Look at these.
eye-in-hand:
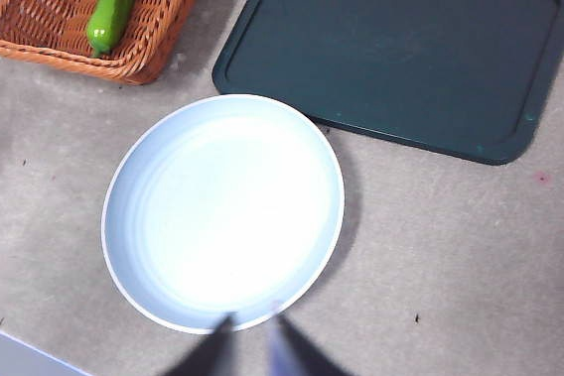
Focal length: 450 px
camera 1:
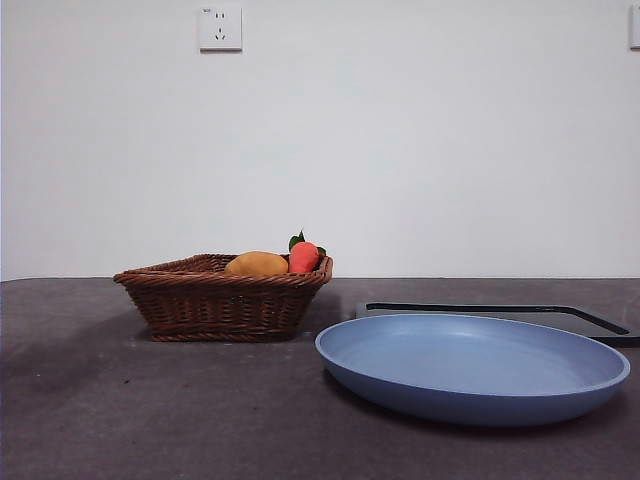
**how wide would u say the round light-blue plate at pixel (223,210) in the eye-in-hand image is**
It measures about 20.0 centimetres.

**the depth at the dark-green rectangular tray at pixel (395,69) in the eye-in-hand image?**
That's 37.0 centimetres.

